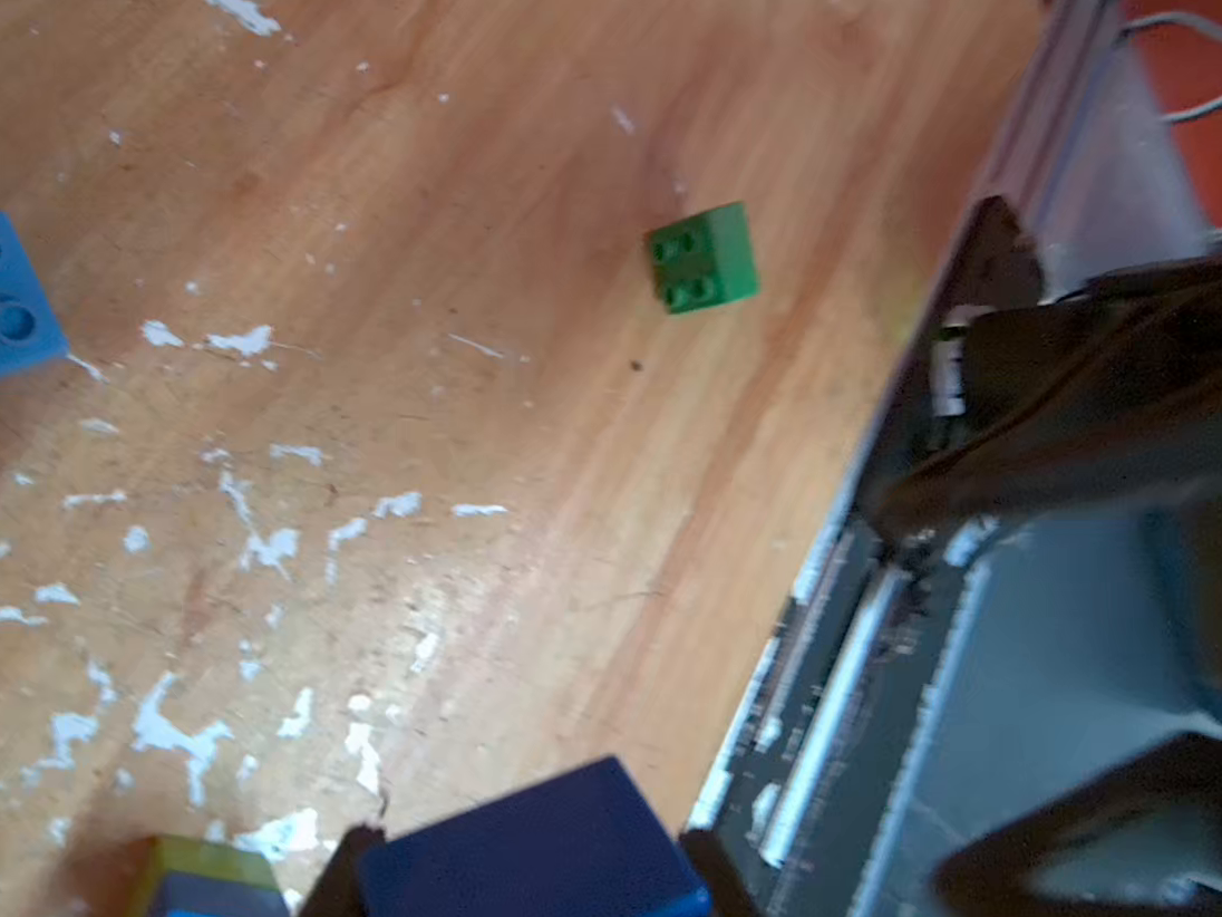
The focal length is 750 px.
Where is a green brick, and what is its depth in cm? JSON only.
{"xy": [701, 250], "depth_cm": 27.3}
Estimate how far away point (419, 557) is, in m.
0.240
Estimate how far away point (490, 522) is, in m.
0.253
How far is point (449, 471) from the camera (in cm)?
24.6
